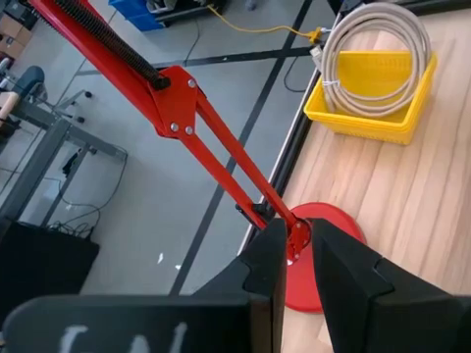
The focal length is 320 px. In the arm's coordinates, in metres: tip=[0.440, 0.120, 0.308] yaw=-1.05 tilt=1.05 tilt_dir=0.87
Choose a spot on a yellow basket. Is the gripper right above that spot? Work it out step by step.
Yellow basket: at (374, 72)
Going straight down, the gripper lands at: (434, 342)
Offset right in the picture ≈ 0.020 m, after correcting for the viewing angle (in raw pixels, the point is left of the landing spot)
Offset up in the picture ≈ 0.345 m
Picture right, in the arm's axes = (cos(yaw), sin(yaw)) = (cos(-1.05), sin(-1.05)) = (0.498, -0.867)
Picture up, in the arm's axes = (-sin(yaw), cos(yaw)) = (0.867, 0.498)
Move = offset right × picture right + offset up × picture up = 0.020 × (0.498, -0.867) + 0.345 × (0.867, 0.498) = (0.309, 0.154) m
Target = tip + move = (0.440, 0.120) + (0.309, 0.154) = (0.749, 0.274) m
Length of the move = √(0.309² + 0.154²) = 0.345 m
Lined up (within 0.02 m)? 0.345 ≥ 0.02, so no
